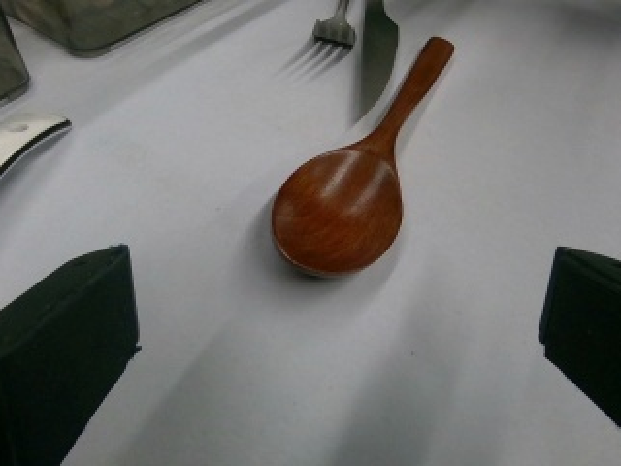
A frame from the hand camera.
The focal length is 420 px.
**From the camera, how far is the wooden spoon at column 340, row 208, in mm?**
138 millimeters

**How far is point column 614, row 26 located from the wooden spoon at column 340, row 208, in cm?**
30.5 centimeters

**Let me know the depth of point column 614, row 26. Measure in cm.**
30.7 centimeters

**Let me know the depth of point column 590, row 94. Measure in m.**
0.243 meters

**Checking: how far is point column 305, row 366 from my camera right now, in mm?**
123 millimeters

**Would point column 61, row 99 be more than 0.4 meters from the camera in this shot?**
no

